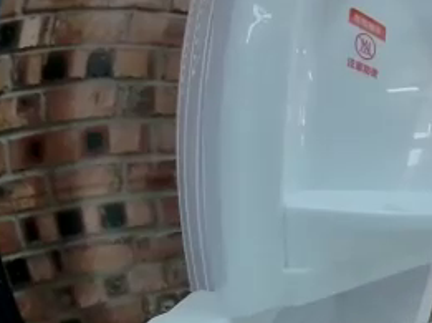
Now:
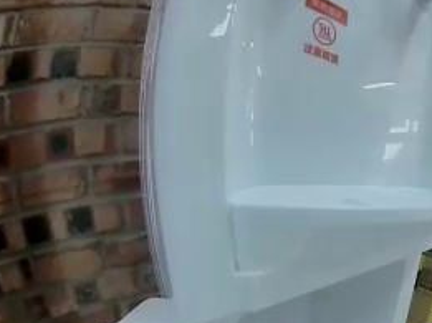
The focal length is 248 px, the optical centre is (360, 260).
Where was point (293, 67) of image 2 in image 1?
[338, 79]
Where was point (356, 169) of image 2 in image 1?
[390, 176]
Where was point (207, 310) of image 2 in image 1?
[256, 303]
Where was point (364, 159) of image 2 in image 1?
[398, 167]
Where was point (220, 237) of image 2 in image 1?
[274, 236]
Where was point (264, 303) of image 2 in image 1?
[307, 299]
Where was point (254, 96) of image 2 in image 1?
[302, 107]
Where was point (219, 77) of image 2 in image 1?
[279, 89]
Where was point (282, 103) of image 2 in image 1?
[327, 113]
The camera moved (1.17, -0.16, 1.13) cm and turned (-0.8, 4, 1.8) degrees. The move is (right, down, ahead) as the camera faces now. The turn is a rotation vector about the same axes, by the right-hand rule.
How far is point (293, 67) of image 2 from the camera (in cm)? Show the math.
Same point in image 1: (338, 79)
Lens distortion: too large to triangulate
Estimated depth ≈ 12.0 cm
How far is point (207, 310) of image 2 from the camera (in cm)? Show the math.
Same point in image 1: (256, 303)
Lens distortion: too large to triangulate
Estimated depth ≈ 10.8 cm
